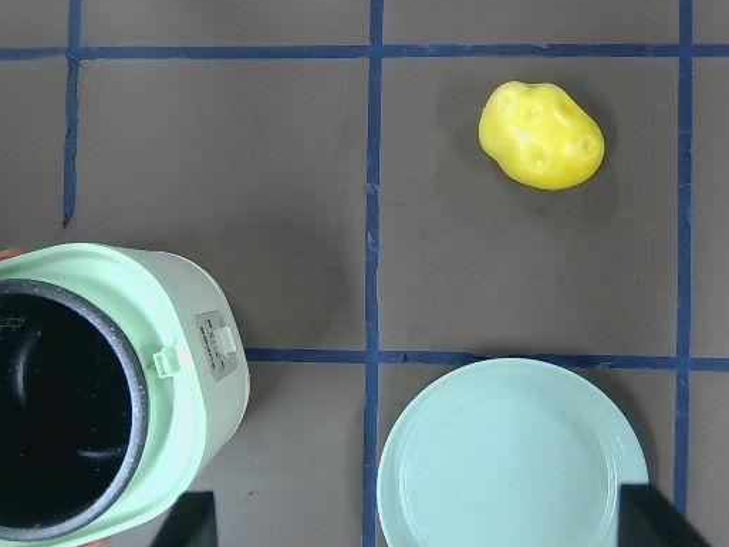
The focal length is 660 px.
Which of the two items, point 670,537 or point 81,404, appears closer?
point 670,537

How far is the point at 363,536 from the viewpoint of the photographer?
0.53 m

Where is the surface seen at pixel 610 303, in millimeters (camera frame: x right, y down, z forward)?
(190, 23, 512)

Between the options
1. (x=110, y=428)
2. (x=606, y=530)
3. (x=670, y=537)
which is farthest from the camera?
(x=606, y=530)

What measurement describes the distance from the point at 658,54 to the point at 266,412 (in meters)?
0.41

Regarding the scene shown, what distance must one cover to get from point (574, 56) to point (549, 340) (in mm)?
222

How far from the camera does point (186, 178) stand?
529mm

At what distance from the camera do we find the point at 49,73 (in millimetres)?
534

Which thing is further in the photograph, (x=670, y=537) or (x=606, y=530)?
(x=606, y=530)

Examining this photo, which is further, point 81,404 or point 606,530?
point 606,530

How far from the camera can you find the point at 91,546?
37.7cm

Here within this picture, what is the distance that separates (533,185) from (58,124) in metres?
0.38

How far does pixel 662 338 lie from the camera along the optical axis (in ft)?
1.67

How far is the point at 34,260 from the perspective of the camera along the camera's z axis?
14.55 inches

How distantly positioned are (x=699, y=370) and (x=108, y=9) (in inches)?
21.53

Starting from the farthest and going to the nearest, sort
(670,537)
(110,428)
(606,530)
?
1. (606,530)
2. (110,428)
3. (670,537)

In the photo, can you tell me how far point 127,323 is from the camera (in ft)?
1.20

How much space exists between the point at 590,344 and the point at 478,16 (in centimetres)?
27.0

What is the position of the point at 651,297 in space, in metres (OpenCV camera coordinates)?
(0.221, 0.019, 0.510)

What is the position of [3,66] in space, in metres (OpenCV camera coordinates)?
(-0.295, -0.170, 0.536)

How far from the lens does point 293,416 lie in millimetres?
527

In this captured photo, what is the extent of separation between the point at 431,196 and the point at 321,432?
205 millimetres

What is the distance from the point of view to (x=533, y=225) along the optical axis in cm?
51.4
